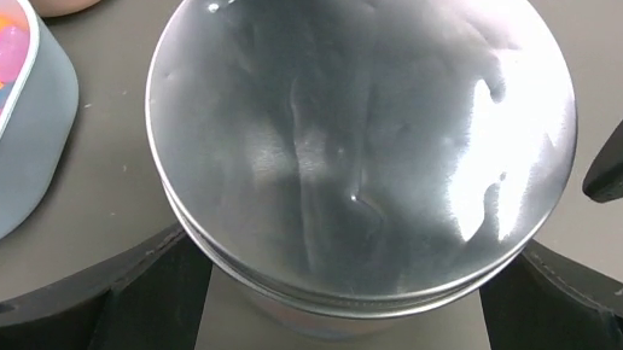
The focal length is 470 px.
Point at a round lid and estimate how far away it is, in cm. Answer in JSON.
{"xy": [362, 105], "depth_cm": 8.4}
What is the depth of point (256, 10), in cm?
9.2
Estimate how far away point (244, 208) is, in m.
0.078
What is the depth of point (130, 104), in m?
0.199
